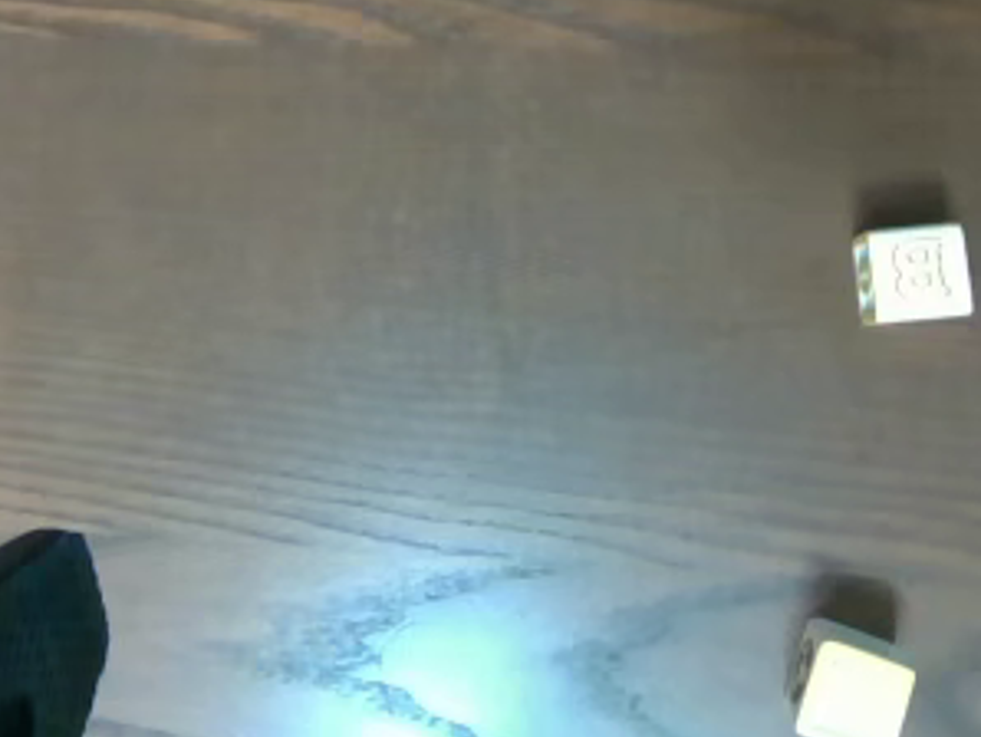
> I'm curious, is the pale block at pixel <913, 258> wider than 2 centimeters?
Options: Yes | No
Yes
> The plain block at pixel <854, 682> needs to end up where the pale block at pixel <913, 258> is; how far left/right, up/down and forward/back should it go by the camera's axes?
Options: right: 2.2 centimeters, up: 13.0 centimeters and forward: 1.3 centimeters | left: 2.2 centimeters, up: 13.0 centimeters and forward: 1.3 centimeters | left: 2.2 centimeters, down: 13.0 centimeters and forward: 1.3 centimeters | right: 2.2 centimeters, down: 13.0 centimeters and forward: 1.3 centimeters
right: 2.2 centimeters, up: 13.0 centimeters and forward: 1.3 centimeters
